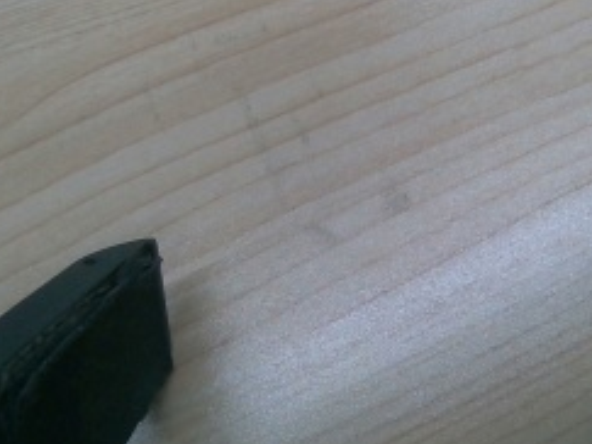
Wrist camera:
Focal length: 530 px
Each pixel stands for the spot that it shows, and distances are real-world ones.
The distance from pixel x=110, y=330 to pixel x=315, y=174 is 2 inches.
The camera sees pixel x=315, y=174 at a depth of 4 inches.
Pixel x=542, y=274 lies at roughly 4 inches from the camera.
